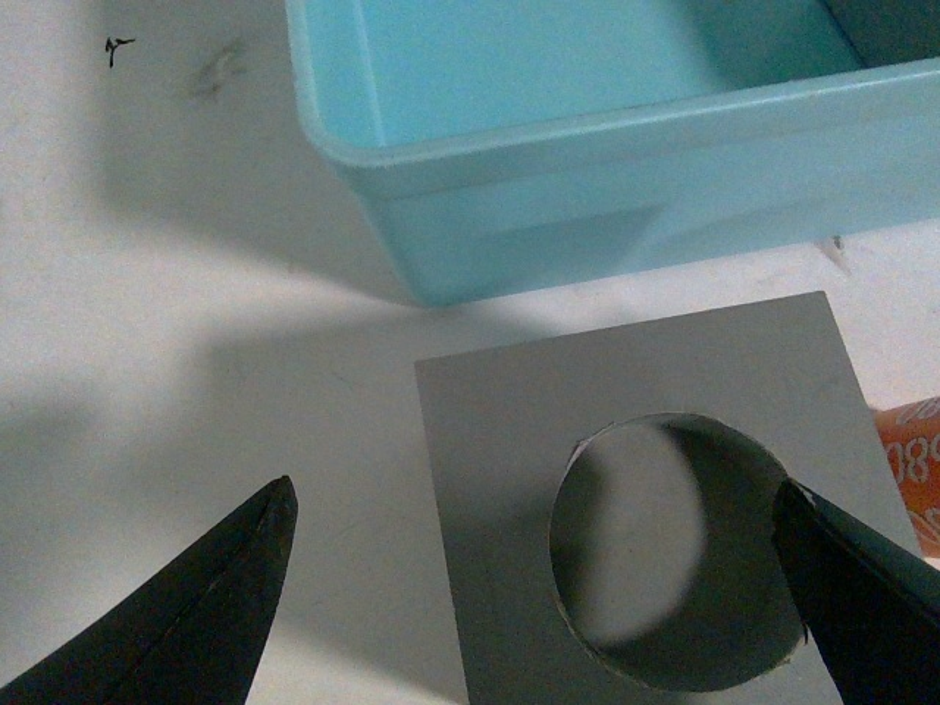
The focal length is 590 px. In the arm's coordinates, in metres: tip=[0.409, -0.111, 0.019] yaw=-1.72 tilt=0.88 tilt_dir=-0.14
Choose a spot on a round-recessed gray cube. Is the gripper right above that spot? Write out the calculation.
Round-recessed gray cube: pixel (501, 441)
Where the gripper would land: (516, 491)
Offset right in the image ≈ -0.002 m
Offset up in the image ≈ 0.009 m
Image right, in the arm's axes = (cos(yaw), sin(yaw)) = (cos(-1.72), sin(-1.72)) = (-0.149, -0.989)
Image up, in the arm's axes = (-sin(yaw), cos(yaw)) = (0.989, -0.149)
Move = offset right * image right + offset up * image up = -0.002 * (-0.149, -0.989) + 0.009 * (0.989, -0.149) = (0.009, 0.001) m
Goal = tip + move = (0.409, -0.111) + (0.009, 0.001) = (0.418, -0.110) m
Distance to move = sqrt(0.009^2 + 0.001^2) = 0.009 m
Lined up (within 0.02 m)? 0.009 < 0.02, so yes
